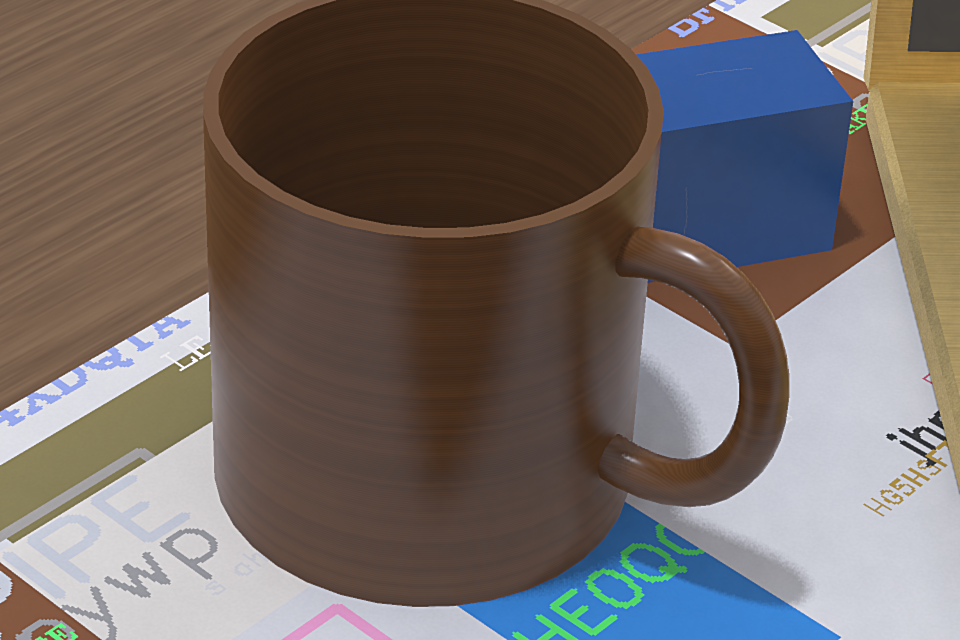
Camera distance of the spot at pixel x=379, y=234, in m? No need to be exact. -> Approximately 0.50 m
Camera distance of the spot at pixel x=225, y=405, in m? No need to be exact. -> Approximately 0.56 m
Camera distance of the spot at pixel x=622, y=426, in m? No need to be exact. -> Approximately 0.56 m
Camera distance of the spot at pixel x=385, y=474, in m? No need to be exact. -> Approximately 0.54 m
